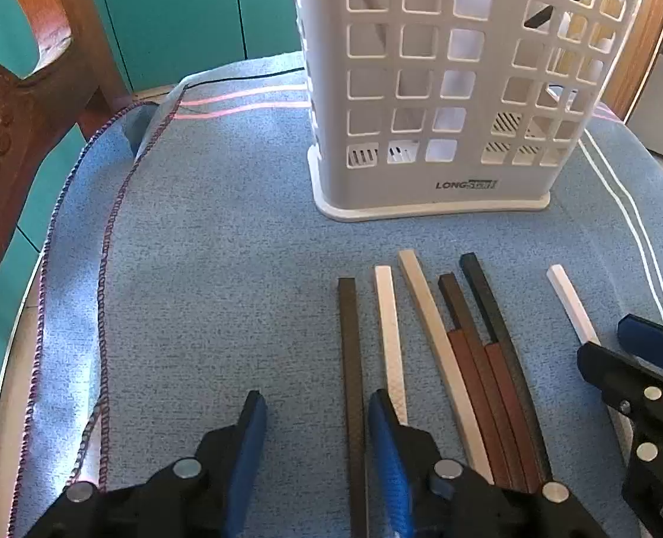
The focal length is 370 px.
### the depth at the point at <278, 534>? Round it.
around 10 centimeters

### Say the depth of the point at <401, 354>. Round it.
around 13 centimeters

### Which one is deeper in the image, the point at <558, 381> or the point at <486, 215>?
the point at <486, 215>

